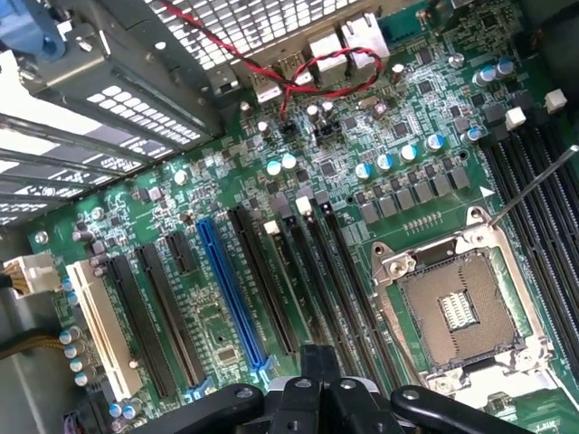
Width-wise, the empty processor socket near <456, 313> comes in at 1.9 inches.
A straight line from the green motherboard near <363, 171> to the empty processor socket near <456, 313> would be 3.8 inches long.
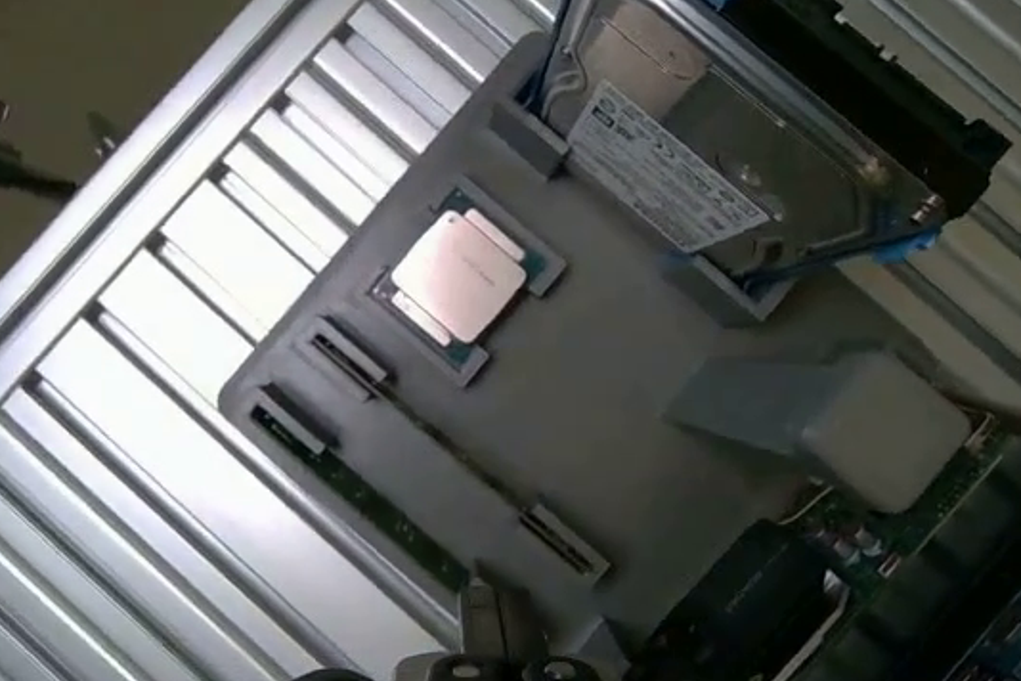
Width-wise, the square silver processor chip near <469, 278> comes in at 1.7 inches.
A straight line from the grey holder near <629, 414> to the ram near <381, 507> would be 4.2 inches long.
